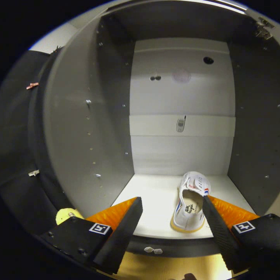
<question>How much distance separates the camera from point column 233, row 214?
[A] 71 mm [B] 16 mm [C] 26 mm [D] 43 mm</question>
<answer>A</answer>
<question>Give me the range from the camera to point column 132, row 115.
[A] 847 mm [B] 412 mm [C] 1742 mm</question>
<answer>B</answer>
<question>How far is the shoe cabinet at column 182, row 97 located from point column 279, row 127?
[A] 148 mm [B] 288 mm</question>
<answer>B</answer>
